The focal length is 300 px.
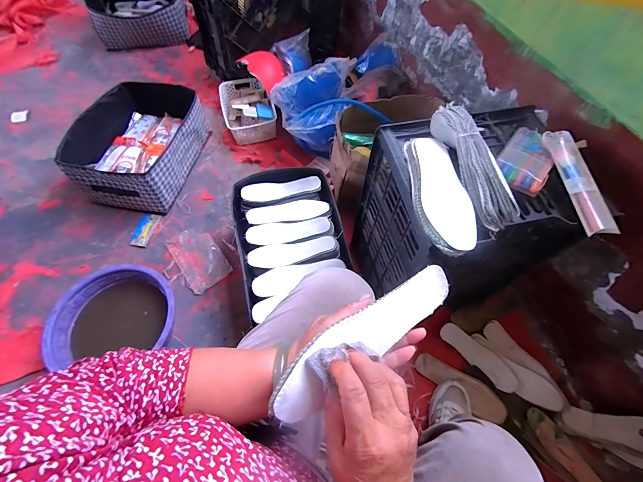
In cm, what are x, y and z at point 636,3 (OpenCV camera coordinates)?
(52.1, -39.3, 49.7)

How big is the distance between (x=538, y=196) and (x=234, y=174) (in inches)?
36.72

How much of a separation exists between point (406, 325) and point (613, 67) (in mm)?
630

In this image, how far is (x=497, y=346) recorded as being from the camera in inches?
32.23

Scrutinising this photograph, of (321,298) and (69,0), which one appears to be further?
(69,0)

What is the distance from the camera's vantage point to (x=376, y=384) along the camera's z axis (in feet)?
0.83

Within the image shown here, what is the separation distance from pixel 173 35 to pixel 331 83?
42.12 inches

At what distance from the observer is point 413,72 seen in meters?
1.10

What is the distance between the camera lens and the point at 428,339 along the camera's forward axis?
81.6cm

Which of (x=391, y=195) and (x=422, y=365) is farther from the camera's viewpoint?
(x=422, y=365)

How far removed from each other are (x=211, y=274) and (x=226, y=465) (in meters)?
0.73

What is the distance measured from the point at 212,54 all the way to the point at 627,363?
5.421ft

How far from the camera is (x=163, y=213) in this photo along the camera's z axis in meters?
1.01

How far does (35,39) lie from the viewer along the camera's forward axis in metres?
1.46

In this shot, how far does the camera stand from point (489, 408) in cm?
74.7

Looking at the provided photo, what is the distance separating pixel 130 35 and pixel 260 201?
122.1 cm

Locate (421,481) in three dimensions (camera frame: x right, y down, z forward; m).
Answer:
(0.115, 0.278, 0.347)

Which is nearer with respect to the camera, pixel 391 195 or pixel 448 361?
pixel 391 195

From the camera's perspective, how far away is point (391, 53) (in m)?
1.13

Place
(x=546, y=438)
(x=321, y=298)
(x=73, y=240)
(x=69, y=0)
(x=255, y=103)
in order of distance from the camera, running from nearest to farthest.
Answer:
1. (x=321, y=298)
2. (x=546, y=438)
3. (x=73, y=240)
4. (x=255, y=103)
5. (x=69, y=0)

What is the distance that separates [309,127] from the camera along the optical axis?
1005 millimetres

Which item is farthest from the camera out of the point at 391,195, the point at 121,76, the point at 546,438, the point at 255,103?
the point at 121,76

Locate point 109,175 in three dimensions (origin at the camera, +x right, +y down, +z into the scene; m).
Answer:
(-0.626, -0.193, 0.889)
